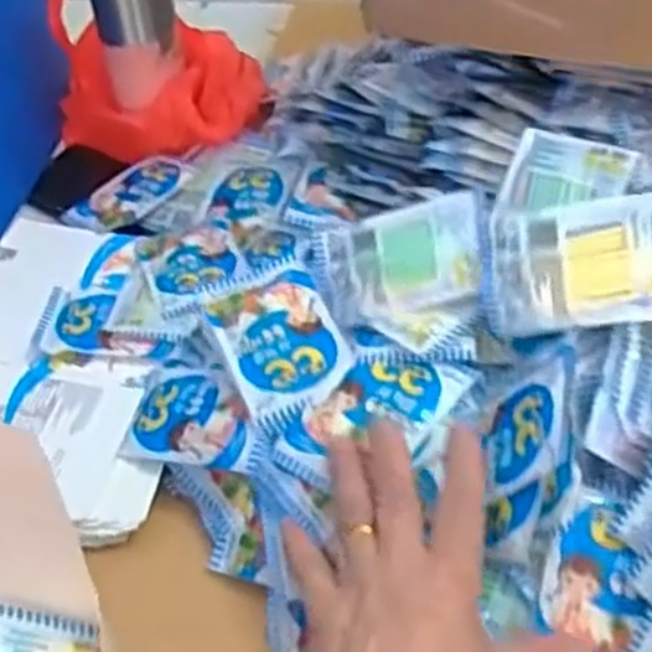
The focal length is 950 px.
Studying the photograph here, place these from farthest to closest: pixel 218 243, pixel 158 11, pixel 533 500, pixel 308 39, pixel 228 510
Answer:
pixel 308 39
pixel 158 11
pixel 218 243
pixel 228 510
pixel 533 500

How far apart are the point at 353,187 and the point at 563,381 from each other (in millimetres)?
226

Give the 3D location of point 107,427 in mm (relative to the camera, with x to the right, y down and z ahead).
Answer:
(-130, 60, 555)

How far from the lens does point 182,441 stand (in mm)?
524

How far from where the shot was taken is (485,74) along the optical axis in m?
0.61

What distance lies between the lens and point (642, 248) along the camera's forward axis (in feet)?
1.57

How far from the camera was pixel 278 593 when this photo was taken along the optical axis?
480 mm

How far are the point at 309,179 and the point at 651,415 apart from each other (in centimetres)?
28.8

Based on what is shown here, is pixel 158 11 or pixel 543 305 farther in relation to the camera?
pixel 158 11

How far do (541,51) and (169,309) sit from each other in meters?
0.27

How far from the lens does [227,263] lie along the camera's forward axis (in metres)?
0.64

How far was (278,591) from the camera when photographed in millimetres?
481

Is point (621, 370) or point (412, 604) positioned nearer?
point (412, 604)

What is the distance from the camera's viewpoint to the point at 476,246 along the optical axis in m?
0.52

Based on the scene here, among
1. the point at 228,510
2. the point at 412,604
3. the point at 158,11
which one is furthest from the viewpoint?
the point at 158,11

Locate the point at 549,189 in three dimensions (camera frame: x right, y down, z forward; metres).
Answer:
(0.117, -0.072, 0.508)

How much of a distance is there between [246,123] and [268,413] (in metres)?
0.32

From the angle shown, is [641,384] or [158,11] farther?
[158,11]

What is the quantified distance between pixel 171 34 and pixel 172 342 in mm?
282

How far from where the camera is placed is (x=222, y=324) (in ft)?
1.80

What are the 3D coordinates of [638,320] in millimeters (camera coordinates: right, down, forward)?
(152, -3, 475)

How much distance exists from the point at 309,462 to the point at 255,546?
53mm

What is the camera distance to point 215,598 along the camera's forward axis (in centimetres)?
50.2
